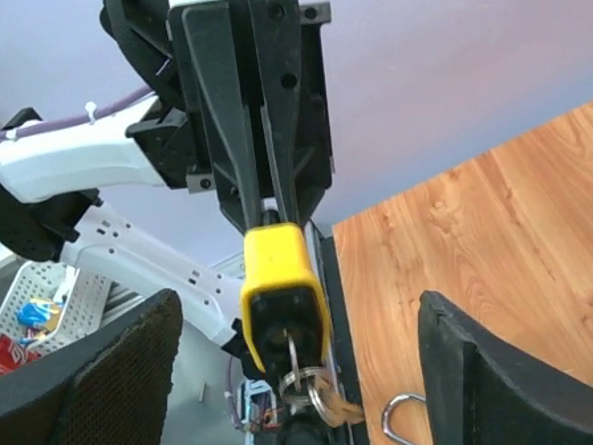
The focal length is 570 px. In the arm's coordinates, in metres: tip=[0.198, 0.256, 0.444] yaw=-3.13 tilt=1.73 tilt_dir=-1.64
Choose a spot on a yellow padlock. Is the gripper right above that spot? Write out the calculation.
Yellow padlock: pixel (276, 282)
Where the gripper would land: below the image
Gap right in the image ≈ -0.021 m
Gap up in the image ≈ 0.036 m
Image right, in the arm's axes = (cos(yaw), sin(yaw)) = (cos(-3.13), sin(-3.13)) = (-1.000, -0.012)
Image up, in the arm's axes = (-sin(yaw), cos(yaw)) = (0.012, -1.000)
Move = gap right × image right + gap up × image up = -0.021 × (-1.000, -0.012) + 0.036 × (0.012, -1.000) = (0.021, -0.036) m
Target = tip + move = (0.198, 0.256) + (0.021, -0.036) = (0.219, 0.220) m
Distance to move = √(0.021² + (-0.036)²) = 0.042 m
Lined up (within 0.02 m)? 0.042 ≥ 0.02, so no
